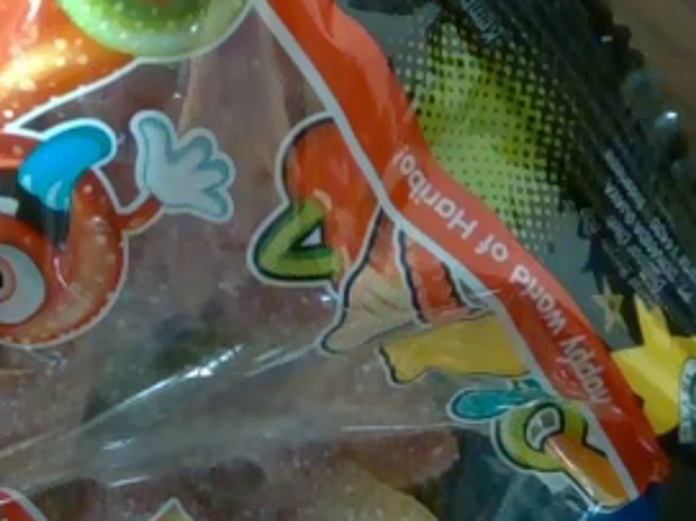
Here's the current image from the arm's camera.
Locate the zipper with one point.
Not in the image
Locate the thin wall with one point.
No thin wall visible
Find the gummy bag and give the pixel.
(129, 242)
